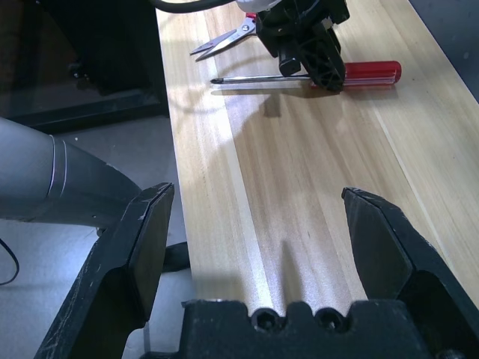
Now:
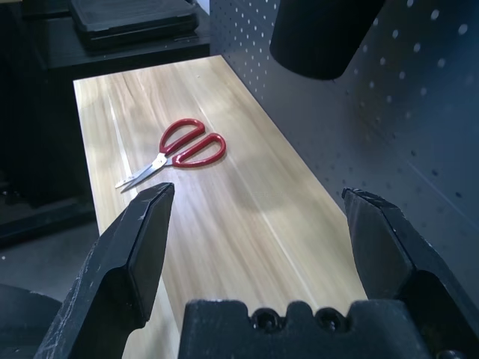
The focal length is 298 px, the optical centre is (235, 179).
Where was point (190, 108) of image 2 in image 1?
out of view
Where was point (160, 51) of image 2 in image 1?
out of view
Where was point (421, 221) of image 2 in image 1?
out of view
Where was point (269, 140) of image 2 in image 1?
[393, 16]
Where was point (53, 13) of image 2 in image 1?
out of view
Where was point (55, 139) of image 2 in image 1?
[122, 17]
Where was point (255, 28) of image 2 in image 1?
out of view
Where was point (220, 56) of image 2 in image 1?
out of view
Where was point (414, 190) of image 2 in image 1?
out of view
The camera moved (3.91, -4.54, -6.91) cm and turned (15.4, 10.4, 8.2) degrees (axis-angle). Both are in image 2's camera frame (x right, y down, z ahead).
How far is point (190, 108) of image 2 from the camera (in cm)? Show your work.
Match in image 1: out of view, so can't triangulate
Depth ≈ 50.9 cm
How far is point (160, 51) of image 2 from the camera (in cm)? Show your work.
Match in image 1: out of view, so can't triangulate
Depth ≈ 84.0 cm
